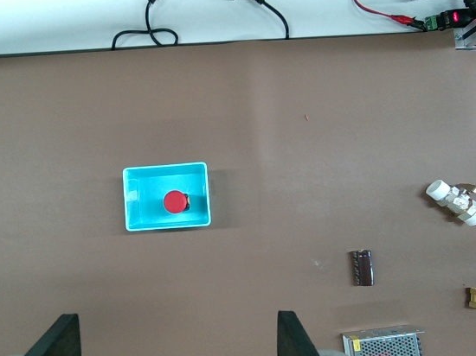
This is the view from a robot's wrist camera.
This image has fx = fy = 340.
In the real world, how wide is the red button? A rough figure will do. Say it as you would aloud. four centimetres
